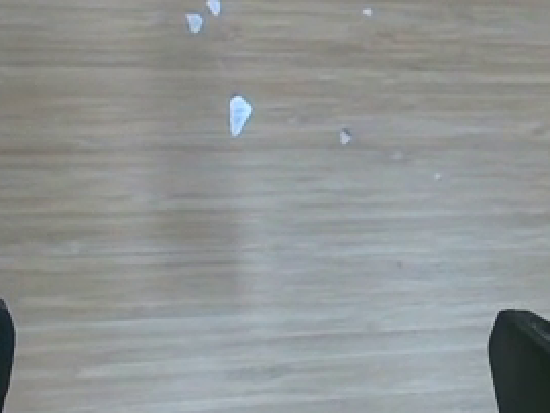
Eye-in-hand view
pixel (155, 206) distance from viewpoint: 32.6 centimeters
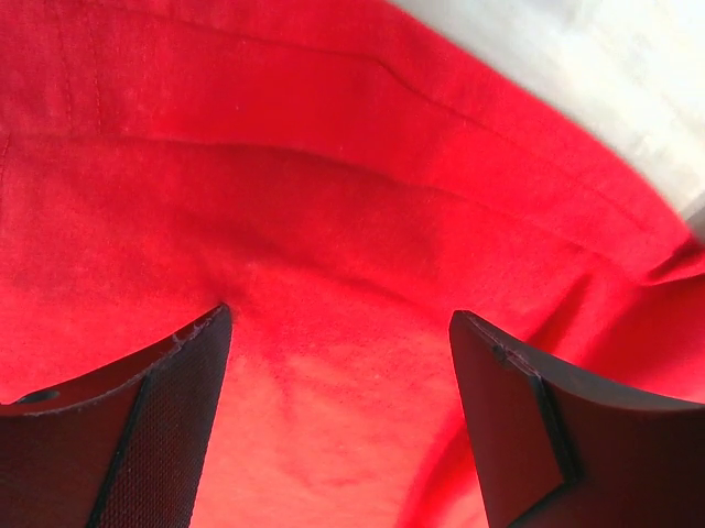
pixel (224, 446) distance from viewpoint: 18.8 centimeters
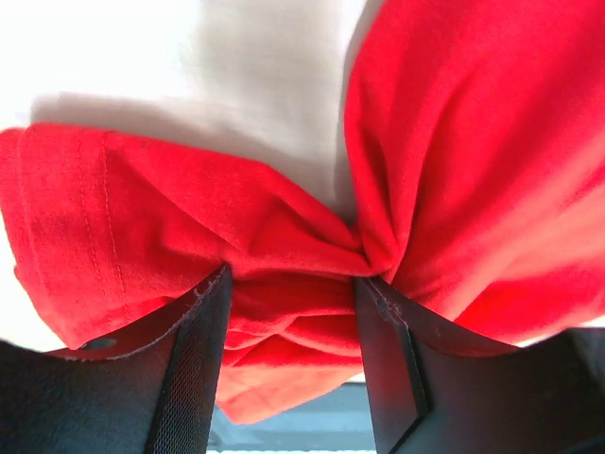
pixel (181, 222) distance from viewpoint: 12.5 centimeters
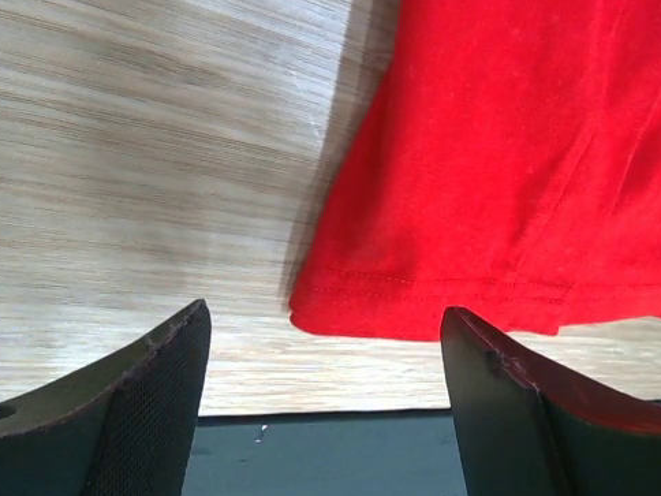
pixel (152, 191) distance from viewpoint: 14.1 centimeters
